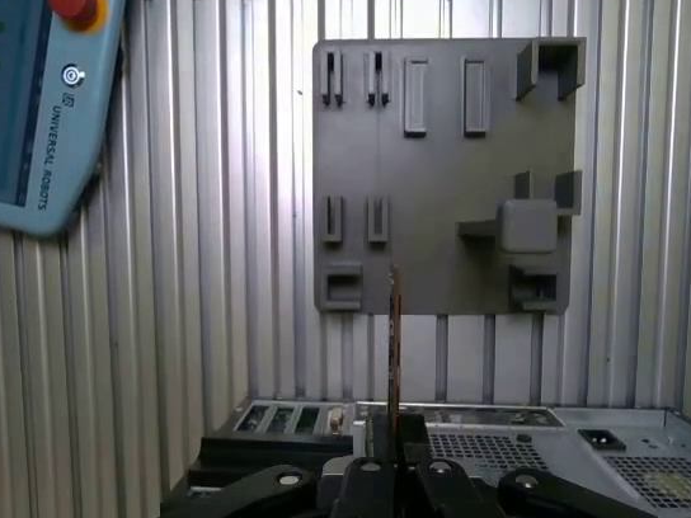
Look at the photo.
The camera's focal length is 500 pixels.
(1) Estimate the camera's range to the blue teach pendant @ (23, 83). I need it in cm.
Solution: About 38.5 centimeters.
(2) Estimate the camera's range to the tray @ (441, 172). I need it in cm.
Solution: About 40.0 centimeters.
(3) From where this photo was taken, how far away is the spot at pixel (537, 372), in cm?
Solution: About 41.1 centimeters.
(4) What depth does the camera see the spot at pixel (150, 462) at, in cm?
Solution: About 42.9 centimeters.
(5) Is the spot at pixel (656, 373) less than 67 centimeters from the camera?
Solution: Yes.
(6) Camera distance of the spot at pixel (219, 400), in cm?
Solution: About 42.4 centimeters.
